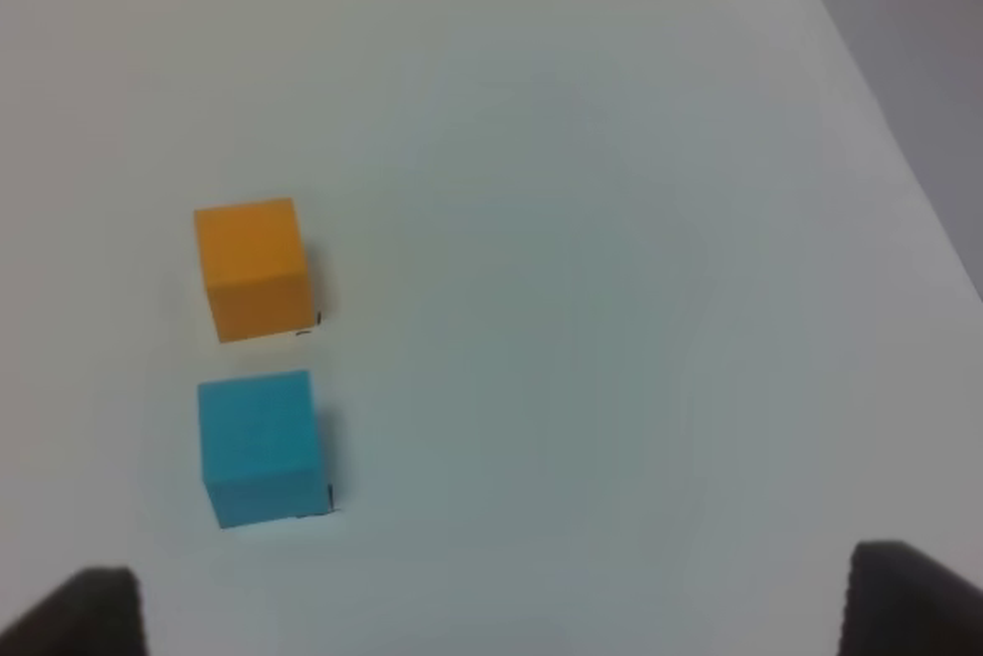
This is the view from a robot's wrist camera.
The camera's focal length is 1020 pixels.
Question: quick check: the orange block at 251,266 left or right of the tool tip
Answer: left

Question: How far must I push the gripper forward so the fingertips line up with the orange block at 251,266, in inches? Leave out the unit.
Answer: 11.3

